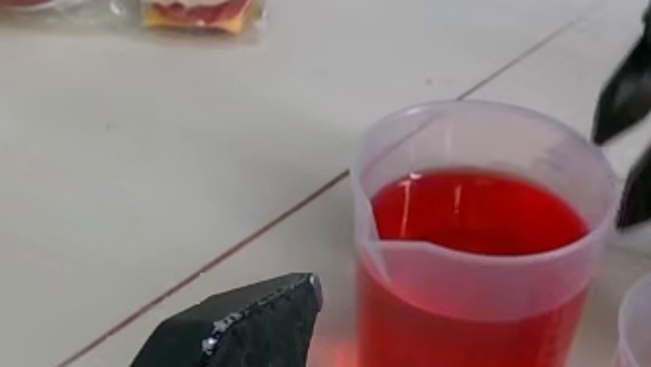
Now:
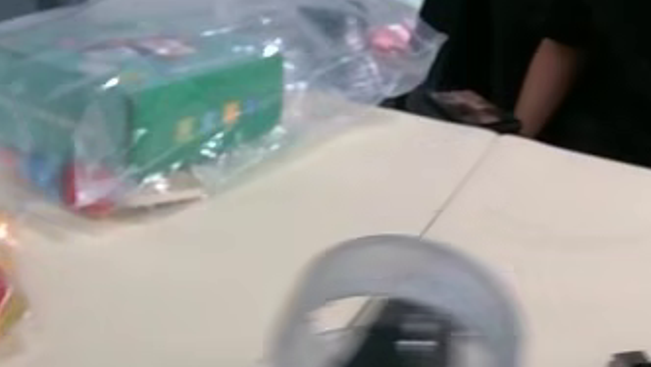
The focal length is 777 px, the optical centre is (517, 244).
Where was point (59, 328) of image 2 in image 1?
[283, 33]
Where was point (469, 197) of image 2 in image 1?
[624, 0]
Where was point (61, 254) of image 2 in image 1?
out of view
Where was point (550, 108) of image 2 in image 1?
out of view
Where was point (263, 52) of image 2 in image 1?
out of view
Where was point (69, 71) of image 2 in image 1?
out of view
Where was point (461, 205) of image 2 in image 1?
[615, 4]
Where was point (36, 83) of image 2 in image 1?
out of view
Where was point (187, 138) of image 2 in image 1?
out of view
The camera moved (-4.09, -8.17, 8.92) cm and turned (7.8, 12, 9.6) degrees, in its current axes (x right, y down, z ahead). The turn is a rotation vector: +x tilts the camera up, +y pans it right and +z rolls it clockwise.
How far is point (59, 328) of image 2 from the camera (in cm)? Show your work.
Match in image 1: (283, 33)
Lens distortion: too large to triangulate
Estimated depth ≈ 40.1 cm
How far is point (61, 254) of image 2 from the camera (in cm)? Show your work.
Match in image 1: out of view, so can't triangulate
Estimated depth ≈ 45.8 cm
